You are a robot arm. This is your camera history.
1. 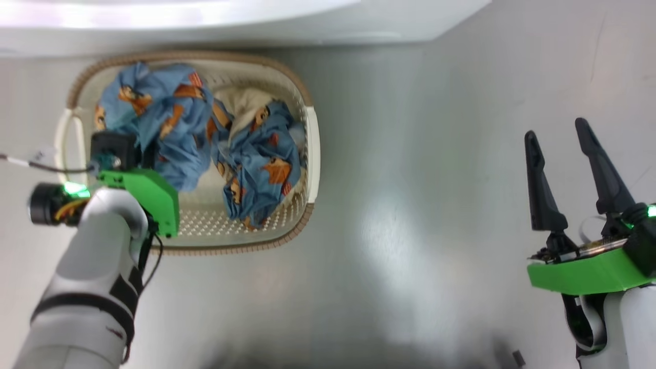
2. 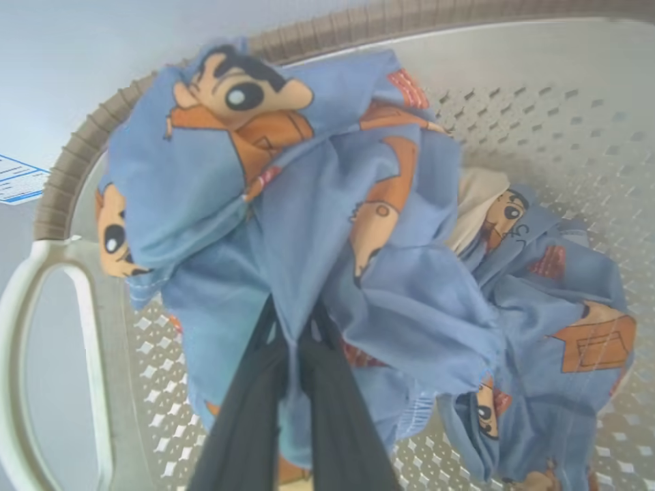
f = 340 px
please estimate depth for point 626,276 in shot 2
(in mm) ~197 mm
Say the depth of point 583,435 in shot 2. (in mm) ~174 mm
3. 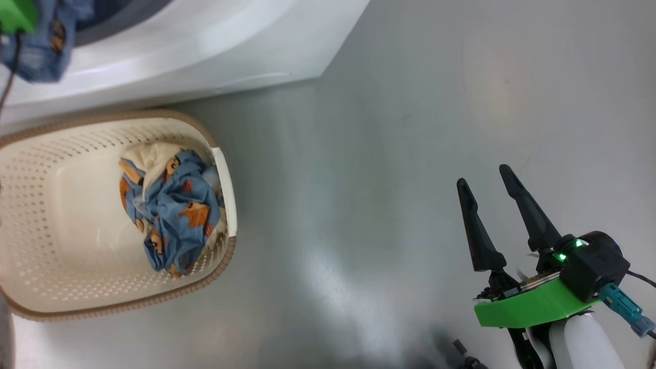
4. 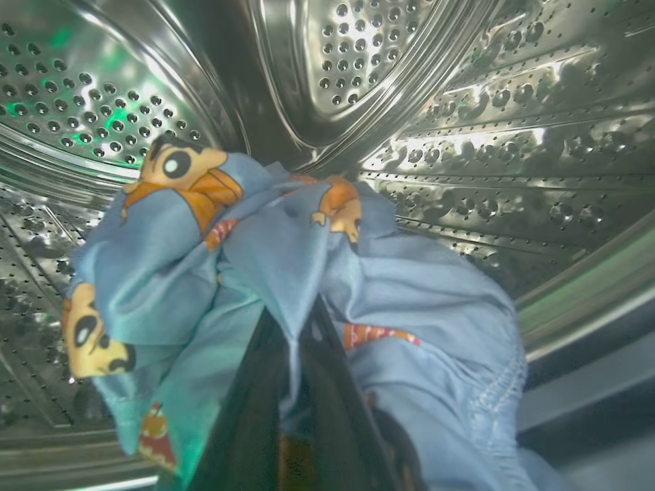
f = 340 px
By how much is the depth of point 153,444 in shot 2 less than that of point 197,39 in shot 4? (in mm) 65 mm
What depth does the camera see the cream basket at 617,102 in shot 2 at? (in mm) ~159 mm
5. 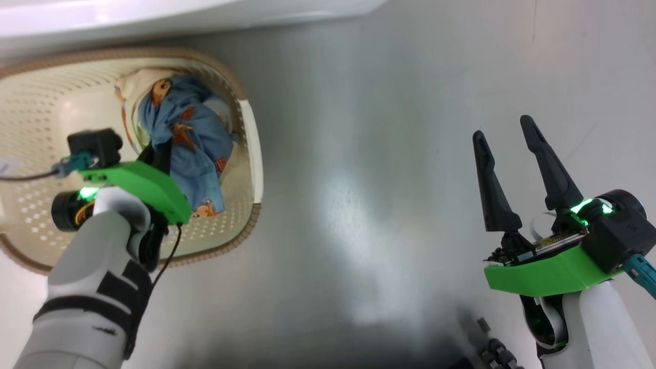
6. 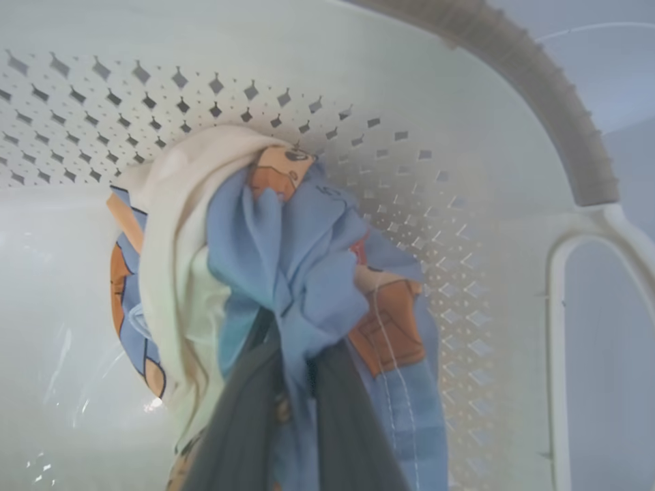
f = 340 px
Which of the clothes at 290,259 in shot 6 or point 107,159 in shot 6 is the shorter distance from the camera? the clothes at 290,259 in shot 6
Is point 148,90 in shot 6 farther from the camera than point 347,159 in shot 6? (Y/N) N
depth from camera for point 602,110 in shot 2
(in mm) ~165 mm
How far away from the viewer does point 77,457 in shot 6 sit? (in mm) ~168 mm
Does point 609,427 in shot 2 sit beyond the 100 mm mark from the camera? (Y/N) Y
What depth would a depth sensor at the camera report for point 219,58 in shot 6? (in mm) ~98 mm
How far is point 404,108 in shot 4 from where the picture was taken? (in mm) ~299 mm
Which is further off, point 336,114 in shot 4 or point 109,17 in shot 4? point 336,114 in shot 4
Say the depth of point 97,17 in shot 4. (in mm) ~195 mm
